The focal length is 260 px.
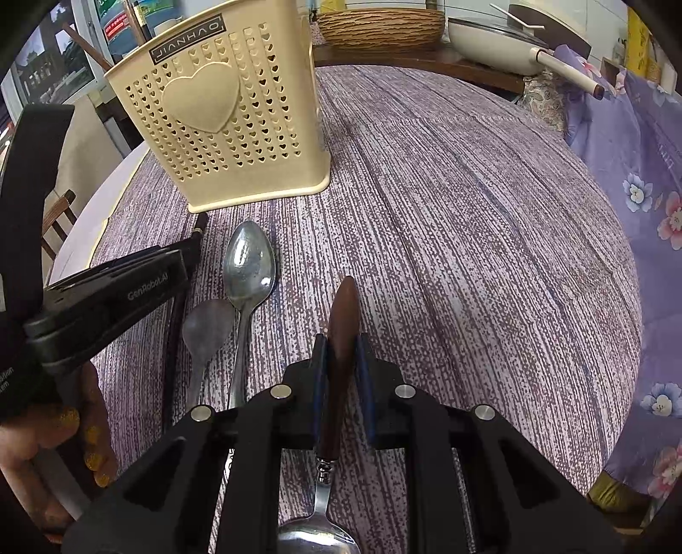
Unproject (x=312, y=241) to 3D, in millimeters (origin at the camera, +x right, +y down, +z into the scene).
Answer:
(-19, -22, 172)

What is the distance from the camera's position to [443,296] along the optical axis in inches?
5.48

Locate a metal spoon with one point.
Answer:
(249, 260)

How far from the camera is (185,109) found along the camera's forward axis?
123 mm

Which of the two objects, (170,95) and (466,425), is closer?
(466,425)

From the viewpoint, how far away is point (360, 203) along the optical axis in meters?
0.184

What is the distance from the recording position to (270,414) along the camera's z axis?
64 millimetres

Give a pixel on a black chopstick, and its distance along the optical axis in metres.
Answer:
(200, 227), 0.191 metres

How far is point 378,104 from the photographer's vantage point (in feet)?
0.948

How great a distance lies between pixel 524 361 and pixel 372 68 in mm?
544

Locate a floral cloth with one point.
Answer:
(640,170)

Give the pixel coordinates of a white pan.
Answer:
[489, 43]

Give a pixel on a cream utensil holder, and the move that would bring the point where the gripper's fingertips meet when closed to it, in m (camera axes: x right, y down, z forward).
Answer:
(222, 127), offset (-0.081, -0.135, 0.013)

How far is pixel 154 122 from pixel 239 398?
191 millimetres

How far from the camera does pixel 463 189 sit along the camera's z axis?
0.184 metres

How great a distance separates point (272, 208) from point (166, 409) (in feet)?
0.537

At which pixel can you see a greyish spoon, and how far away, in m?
(209,323), 0.147 m

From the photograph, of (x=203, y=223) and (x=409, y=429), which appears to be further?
(x=203, y=223)

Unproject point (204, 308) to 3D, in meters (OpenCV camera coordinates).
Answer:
(-0.089, 0.021, 0.152)

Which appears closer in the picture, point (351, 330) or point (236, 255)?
point (351, 330)

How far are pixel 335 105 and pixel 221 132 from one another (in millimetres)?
215

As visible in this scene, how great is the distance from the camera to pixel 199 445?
4.9cm

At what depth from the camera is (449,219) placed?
0.555ft
